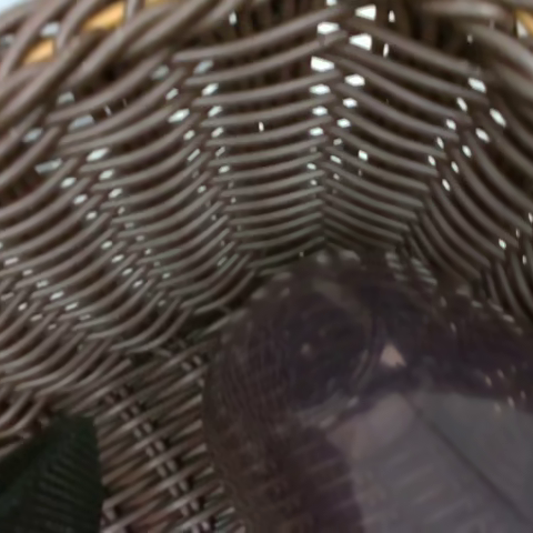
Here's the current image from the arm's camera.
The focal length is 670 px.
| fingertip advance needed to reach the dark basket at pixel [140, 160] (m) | 0.022 |
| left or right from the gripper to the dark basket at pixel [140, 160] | left |
